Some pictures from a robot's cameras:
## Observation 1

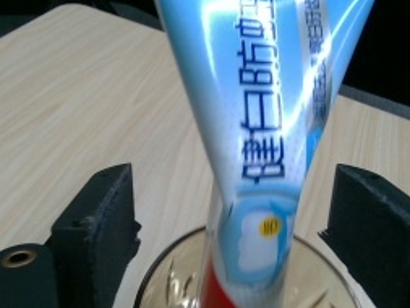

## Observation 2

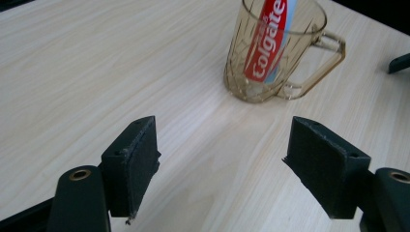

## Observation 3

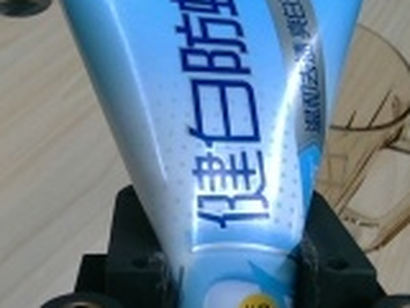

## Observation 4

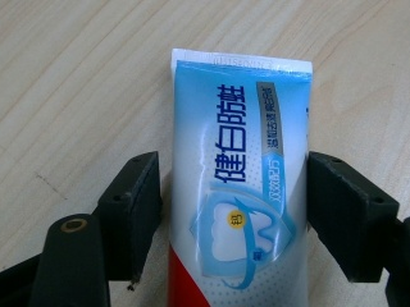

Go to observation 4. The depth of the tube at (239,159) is 9.4 cm.
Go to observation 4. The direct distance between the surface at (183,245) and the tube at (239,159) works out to 3.3 cm.
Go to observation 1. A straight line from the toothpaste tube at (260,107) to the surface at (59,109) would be 26.7 cm long.
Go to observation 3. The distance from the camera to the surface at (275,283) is 8.0 cm.
